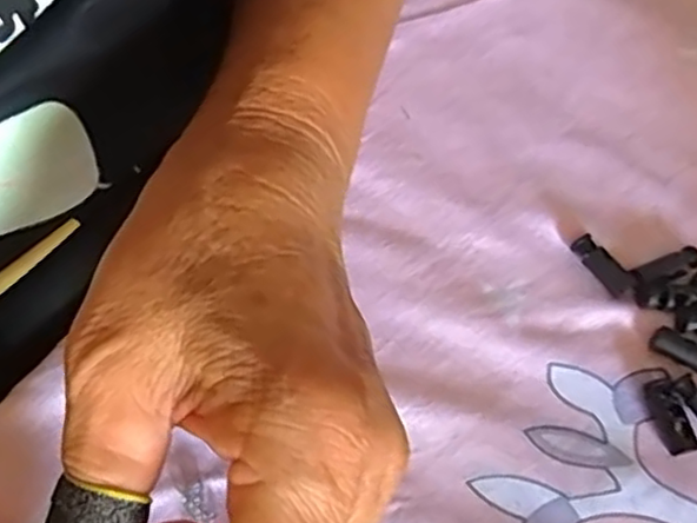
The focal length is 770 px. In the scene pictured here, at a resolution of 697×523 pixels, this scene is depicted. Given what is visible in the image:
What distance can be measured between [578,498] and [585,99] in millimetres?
157

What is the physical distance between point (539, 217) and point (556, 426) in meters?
0.077

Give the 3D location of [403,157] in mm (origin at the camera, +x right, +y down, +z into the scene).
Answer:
(19, -40, 304)

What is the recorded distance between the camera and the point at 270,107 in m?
0.194

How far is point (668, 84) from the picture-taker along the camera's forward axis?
1.078ft

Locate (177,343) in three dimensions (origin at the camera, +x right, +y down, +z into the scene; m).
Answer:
(-0.037, 0.018, 0.160)

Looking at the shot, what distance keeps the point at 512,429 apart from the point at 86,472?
0.149 meters

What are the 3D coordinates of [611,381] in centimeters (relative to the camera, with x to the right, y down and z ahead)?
(8.7, 4.1, 27.4)

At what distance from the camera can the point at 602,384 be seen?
0.272 meters

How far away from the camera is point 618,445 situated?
26.4 centimetres

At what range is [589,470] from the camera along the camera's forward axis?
257mm

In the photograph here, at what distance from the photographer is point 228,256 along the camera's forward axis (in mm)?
165

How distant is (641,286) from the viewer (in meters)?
0.282

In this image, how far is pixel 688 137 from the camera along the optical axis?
1.046 feet

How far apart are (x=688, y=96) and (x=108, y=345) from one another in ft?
0.859

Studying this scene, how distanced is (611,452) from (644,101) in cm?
14.3

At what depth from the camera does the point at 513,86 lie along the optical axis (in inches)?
12.77

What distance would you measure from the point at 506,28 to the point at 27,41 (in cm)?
20.8
